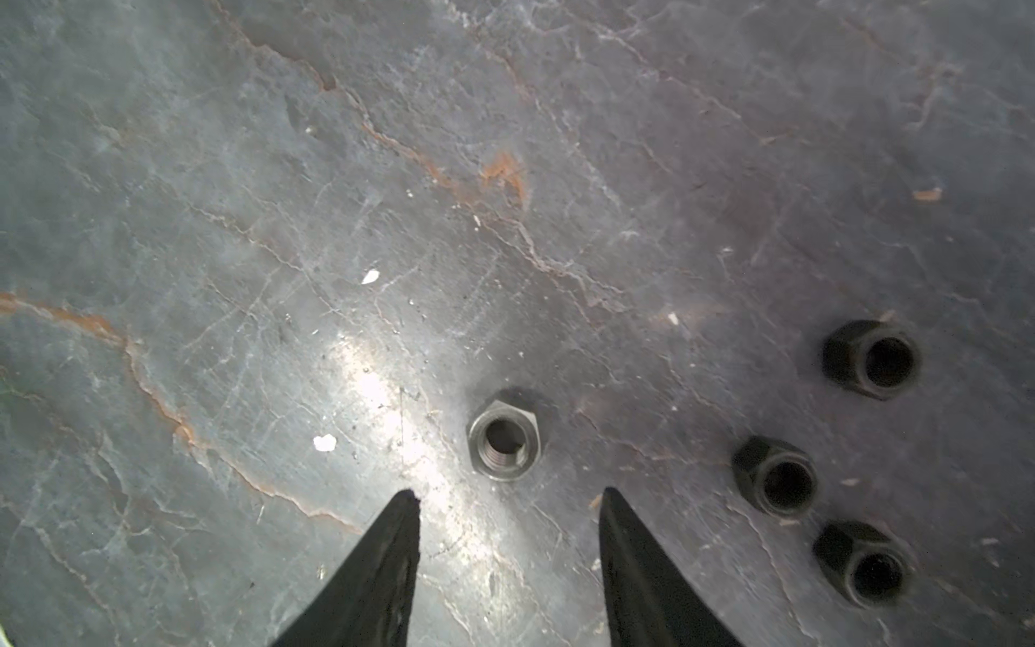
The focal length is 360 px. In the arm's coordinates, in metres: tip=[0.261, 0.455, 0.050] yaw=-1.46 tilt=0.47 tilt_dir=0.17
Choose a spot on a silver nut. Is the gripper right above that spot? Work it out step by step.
Silver nut: pixel (504, 443)
Where the gripper would land: (513, 473)
Offset right in the image ≈ -0.003 m
Offset up in the image ≈ 0.008 m
Image right, in the arm's axes = (cos(yaw), sin(yaw)) = (cos(-1.46), sin(-1.46)) = (0.111, -0.994)
Image up, in the arm's axes = (-sin(yaw), cos(yaw)) = (0.994, 0.111)
Move = offset right · image right + offset up · image up = -0.003 · (0.111, -0.994) + 0.008 · (0.994, 0.111) = (0.008, 0.004) m
Target = tip + move = (0.261, 0.455) + (0.008, 0.004) = (0.269, 0.459) m
Length of the move = √(0.008² + 0.004²) = 0.009 m
Lined up (within 0.02 m)? 0.009 < 0.02, so yes
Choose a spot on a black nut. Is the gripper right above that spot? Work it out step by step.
Black nut: pixel (774, 470)
Where the gripper would land: (513, 473)
Offset right in the image ≈ 0.087 m
Offset up in the image ≈ 0.002 m
Image right, in the arm's axes = (cos(yaw), sin(yaw)) = (cos(-1.46), sin(-1.46)) = (0.111, -0.994)
Image up, in the arm's axes = (-sin(yaw), cos(yaw)) = (0.994, 0.111)
Move = offset right · image right + offset up · image up = 0.087 · (0.111, -0.994) + 0.002 · (0.994, 0.111) = (0.012, -0.086) m
Target = tip + move = (0.261, 0.455) + (0.012, -0.086) = (0.273, 0.369) m
Length of the move = √(0.012² + (-0.086)²) = 0.087 m
Lined up (within 0.02 m)? 0.087 ≥ 0.02, so no
